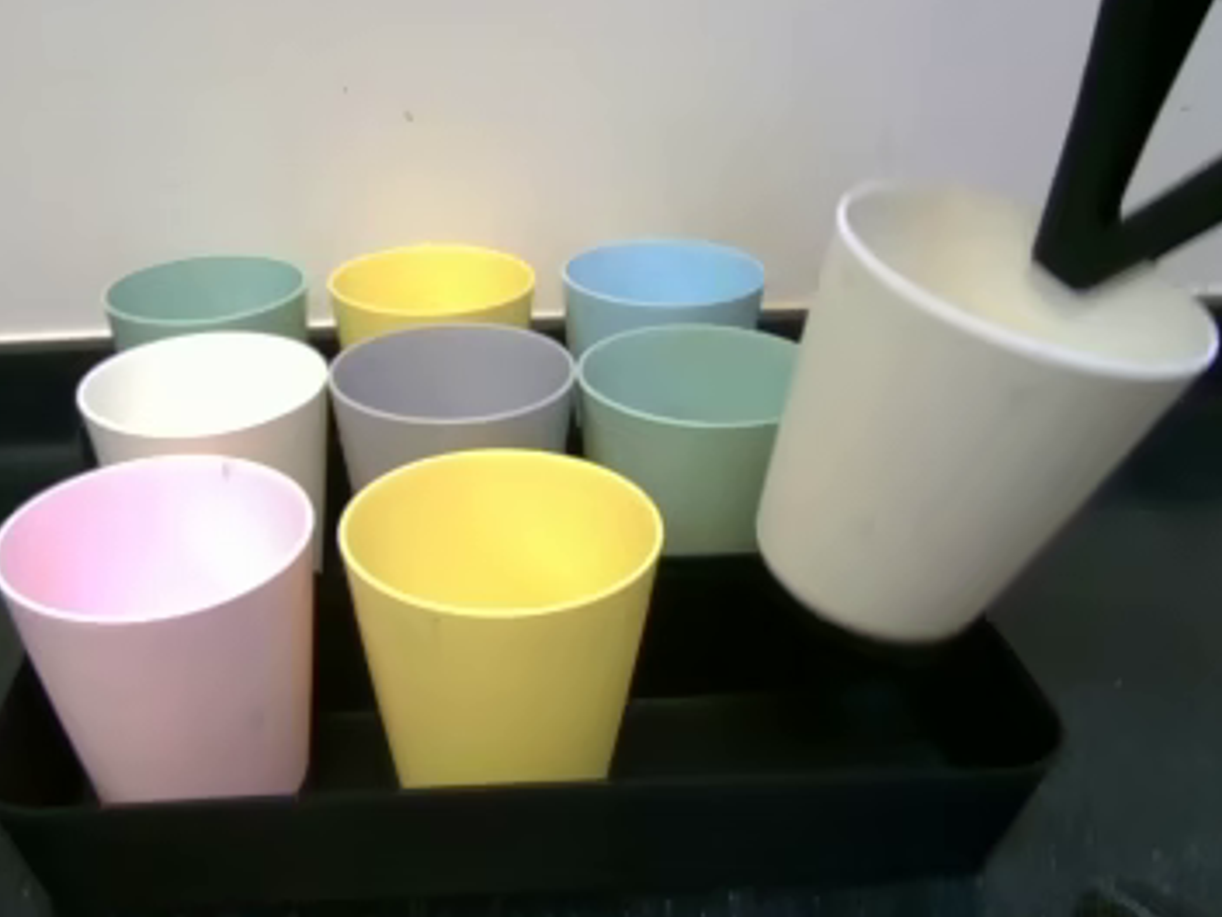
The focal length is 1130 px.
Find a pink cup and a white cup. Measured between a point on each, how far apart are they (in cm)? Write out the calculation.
Pink cup: pixel (151, 557), depth ≈ 29.6 cm
White cup: pixel (984, 376), depth ≈ 20.1 cm
Difference in the image plane ≈ 17.8 cm
Depth difference = 29.6 - 20.1 = 9.5 cm
Total distance = sqrt(difference in the image plane^2 + depth difference^2) = sqrt(17.8^2 + 9.5^2) = 20.2 cm
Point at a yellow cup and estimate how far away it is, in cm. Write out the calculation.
Pixel: (498, 540)
Opposite edges: (497, 454), (512, 780)
Size in the image = sqrt((512 - 497)^2 + (780 - 454)^2) = 326 px
Real size ≈ 8.5 cm
Depth = focal length * real size / size in the image = 1130 * 8.5 / 326 = 29.5 cm
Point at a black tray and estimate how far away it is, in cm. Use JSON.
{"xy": [768, 741], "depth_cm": 33.6}
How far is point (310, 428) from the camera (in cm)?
34.6
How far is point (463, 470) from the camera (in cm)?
29.5
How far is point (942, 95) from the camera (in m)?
0.471
